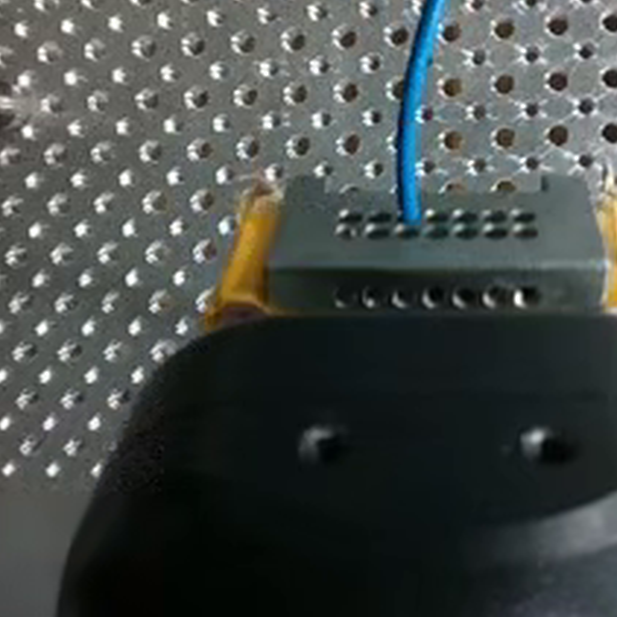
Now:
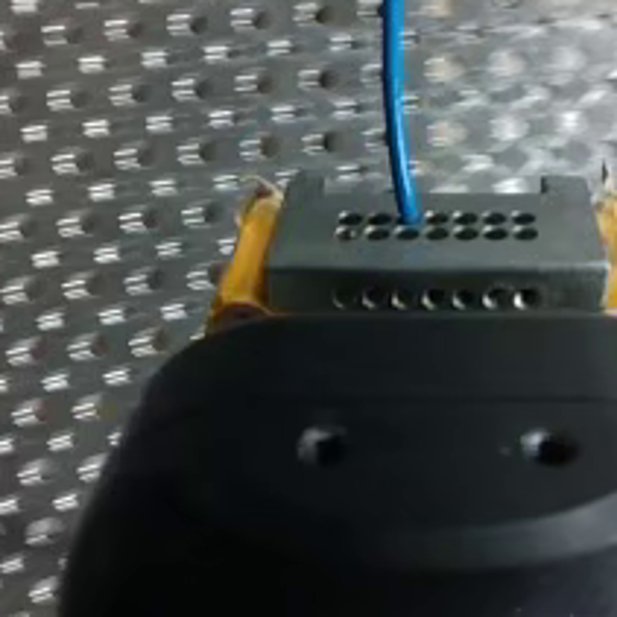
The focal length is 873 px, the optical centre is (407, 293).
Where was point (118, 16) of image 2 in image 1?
out of view
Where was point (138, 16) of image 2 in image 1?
out of view
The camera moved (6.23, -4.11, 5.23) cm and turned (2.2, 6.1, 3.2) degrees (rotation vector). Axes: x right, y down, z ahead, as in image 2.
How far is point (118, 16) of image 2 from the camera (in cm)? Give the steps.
Match in image 1: out of view, so can't triangulate
Depth by eye ≈ 28.0 cm
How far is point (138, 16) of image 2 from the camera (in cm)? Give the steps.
Match in image 1: out of view, so can't triangulate
Depth by eye ≈ 27.9 cm
